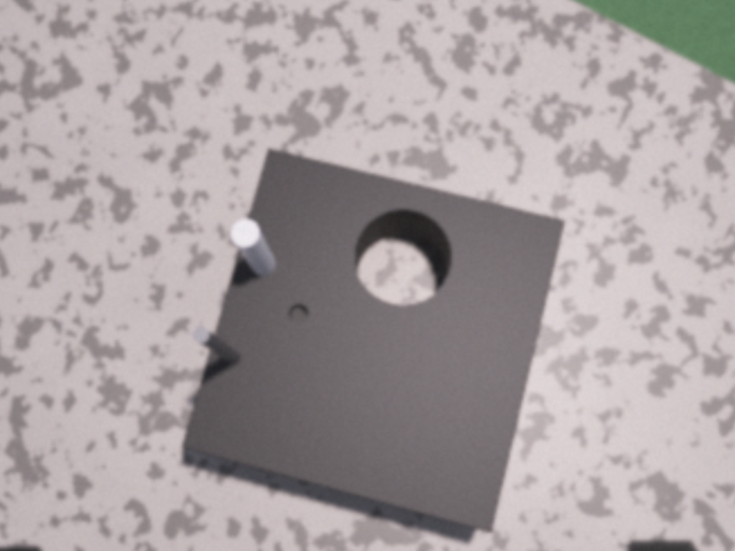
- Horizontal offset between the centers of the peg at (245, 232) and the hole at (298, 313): 2 cm
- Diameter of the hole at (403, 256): 3 cm
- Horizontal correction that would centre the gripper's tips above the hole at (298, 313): 7 cm
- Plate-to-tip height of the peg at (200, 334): 6 cm
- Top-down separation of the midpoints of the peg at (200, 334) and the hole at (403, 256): 7 cm
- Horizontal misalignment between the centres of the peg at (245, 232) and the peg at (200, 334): 3 cm
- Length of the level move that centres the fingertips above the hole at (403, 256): 9 cm
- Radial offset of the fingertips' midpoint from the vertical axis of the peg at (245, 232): 9 cm
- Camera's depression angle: 79 deg
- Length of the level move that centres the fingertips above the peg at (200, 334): 7 cm
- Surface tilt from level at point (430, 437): 0 deg
